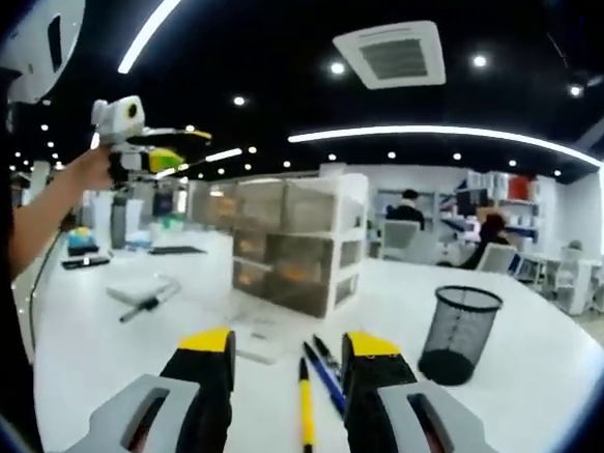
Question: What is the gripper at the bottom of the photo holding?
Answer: The gripper isn't holding anything.

Question: The spot at pixel (411, 138) — depth?
Answer: 4.02 metres

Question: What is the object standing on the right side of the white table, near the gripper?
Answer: A black mesh pen holder

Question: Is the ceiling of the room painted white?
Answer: No, the ceiling is black.

